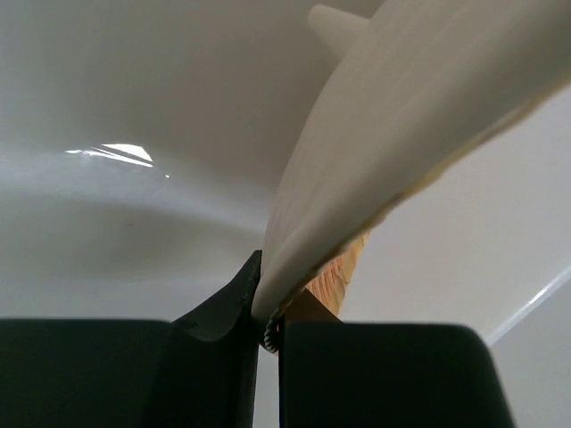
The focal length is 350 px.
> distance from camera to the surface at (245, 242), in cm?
Depth: 21.9 cm.
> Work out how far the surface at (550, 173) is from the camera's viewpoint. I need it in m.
It's 0.208 m away.
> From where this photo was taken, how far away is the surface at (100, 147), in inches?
4.8 in.
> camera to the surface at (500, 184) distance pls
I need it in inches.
About 8.4 in from the camera.
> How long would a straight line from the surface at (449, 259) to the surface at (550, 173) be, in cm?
7.8 cm
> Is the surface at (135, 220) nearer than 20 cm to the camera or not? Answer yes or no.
yes
